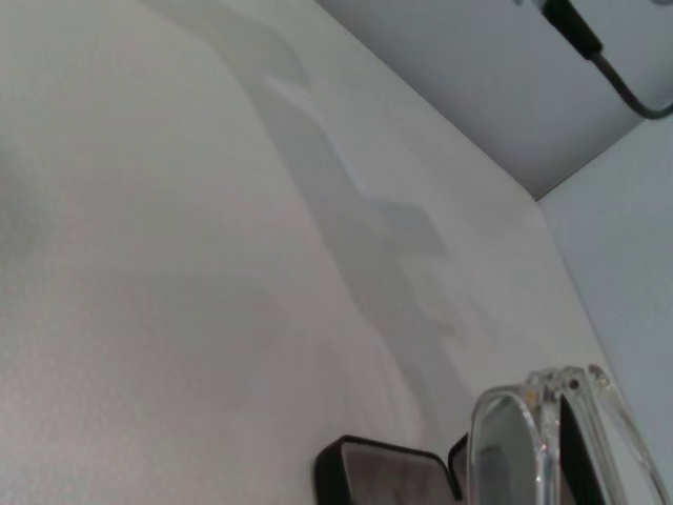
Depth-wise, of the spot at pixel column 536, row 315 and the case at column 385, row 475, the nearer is the case at column 385, row 475.
